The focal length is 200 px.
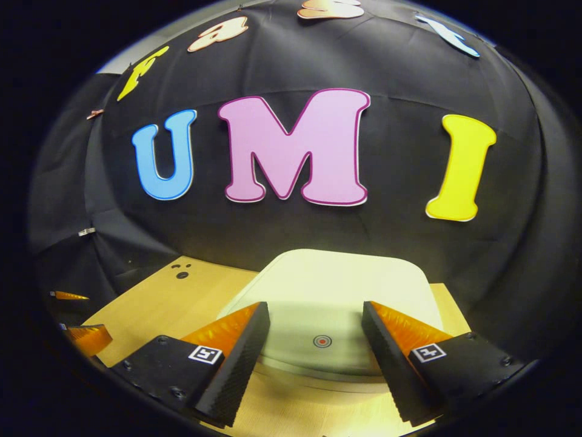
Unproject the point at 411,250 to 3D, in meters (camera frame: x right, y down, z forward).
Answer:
(0.321, 0.098, 0.439)

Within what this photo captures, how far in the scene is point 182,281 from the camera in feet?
2.125

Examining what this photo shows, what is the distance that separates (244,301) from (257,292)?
0.022 meters

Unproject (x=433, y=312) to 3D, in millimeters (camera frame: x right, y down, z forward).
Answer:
(137, 105, 130)

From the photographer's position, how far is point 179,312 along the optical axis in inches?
18.61

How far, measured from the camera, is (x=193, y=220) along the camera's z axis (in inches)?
23.80

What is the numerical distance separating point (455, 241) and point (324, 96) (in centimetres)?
52.3

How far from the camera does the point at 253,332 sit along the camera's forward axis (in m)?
0.102

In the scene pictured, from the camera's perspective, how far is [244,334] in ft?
0.312

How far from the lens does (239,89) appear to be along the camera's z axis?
1.200ft

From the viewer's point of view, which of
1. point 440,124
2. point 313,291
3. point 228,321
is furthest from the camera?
point 440,124

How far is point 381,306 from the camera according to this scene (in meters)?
0.129

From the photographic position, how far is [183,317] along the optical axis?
1.483ft

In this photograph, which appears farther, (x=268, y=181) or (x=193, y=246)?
(x=193, y=246)

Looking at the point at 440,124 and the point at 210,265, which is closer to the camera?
the point at 440,124

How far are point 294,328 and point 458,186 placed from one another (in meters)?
0.464

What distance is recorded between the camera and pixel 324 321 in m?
0.148

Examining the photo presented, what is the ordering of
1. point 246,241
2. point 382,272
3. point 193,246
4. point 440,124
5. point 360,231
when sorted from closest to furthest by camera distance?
point 382,272, point 440,124, point 360,231, point 246,241, point 193,246

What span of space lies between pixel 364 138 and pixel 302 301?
1.180 ft

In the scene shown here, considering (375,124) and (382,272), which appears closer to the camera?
(382,272)

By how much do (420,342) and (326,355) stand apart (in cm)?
7.5

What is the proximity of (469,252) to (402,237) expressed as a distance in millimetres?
246

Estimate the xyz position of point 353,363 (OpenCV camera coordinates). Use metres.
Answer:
(0.041, 0.121, 0.099)
